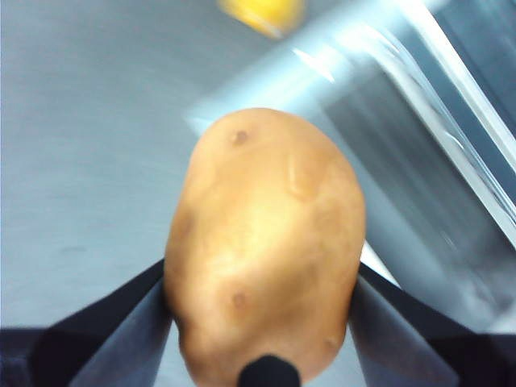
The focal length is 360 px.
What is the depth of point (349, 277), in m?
0.100
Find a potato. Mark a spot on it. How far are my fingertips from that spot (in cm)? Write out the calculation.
Where the fingertips would meet: at (264, 262), depth ~ 13.4 cm
Potato: at (264, 247), depth ~ 8.3 cm
Ahead = object depth - fingertip depth = 8.3 - 13.4 = -5.1 cm
Right of the fingertips ~ 0.0 cm
Down from the fingertips ~ -1.3 cm
Distance = sqrt(ahead**2 + right**2 + down**2) = sqrt((-5.1)**2 + 0.0**2 + (-1.3)**2) = 5.3 cm
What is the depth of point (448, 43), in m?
0.254
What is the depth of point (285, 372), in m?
0.071
